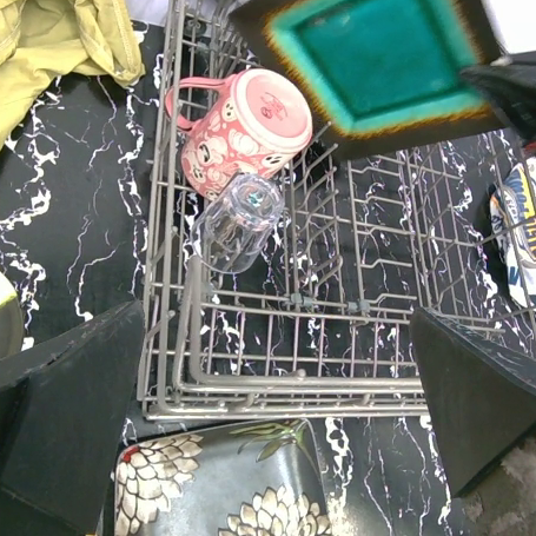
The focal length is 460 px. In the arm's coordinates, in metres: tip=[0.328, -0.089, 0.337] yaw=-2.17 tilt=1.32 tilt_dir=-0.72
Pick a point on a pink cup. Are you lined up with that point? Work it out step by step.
Pink cup: at (256, 128)
Going straight down, the gripper lands at: (132, 410)
Offset right in the image ≈ 0.048 m
Offset up in the image ≈ 0.213 m
Image right, in the arm's axes = (cos(yaw), sin(yaw)) = (cos(-2.17), sin(-2.17)) = (-0.564, -0.826)
Image up, in the arm's axes = (-sin(yaw), cos(yaw)) = (0.826, -0.564)
Move = offset right · image right + offset up · image up = 0.048 · (-0.564, -0.826) + 0.213 · (0.826, -0.564) = (0.149, -0.160) m
Goal = tip + move = (0.328, -0.089) + (0.149, -0.160) = (0.477, -0.249) m
Distance to move = √(0.149² + (-0.160)²) = 0.219 m
Lined up (within 0.02 m)? 0.219 ≥ 0.02, so no
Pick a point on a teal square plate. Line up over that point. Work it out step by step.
Teal square plate: at (376, 44)
Going straight down, the gripper lands at: (132, 410)
Offset right in the image ≈ 0.134 m
Offset up in the image ≈ 0.293 m
Image right, in the arm's axes = (cos(yaw), sin(yaw)) = (cos(-2.17), sin(-2.17)) = (-0.564, -0.826)
Image up, in the arm's axes = (-sin(yaw), cos(yaw)) = (0.826, -0.564)
Move = offset right · image right + offset up · image up = 0.134 · (-0.564, -0.826) + 0.293 · (0.826, -0.564) = (0.166, -0.276) m
Goal = tip + move = (0.328, -0.089) + (0.166, -0.276) = (0.494, -0.365) m
Distance to move = √(0.166² + (-0.276)²) = 0.322 m
Already lined up (within 0.02 m)? 0.322 ≥ 0.02, so no
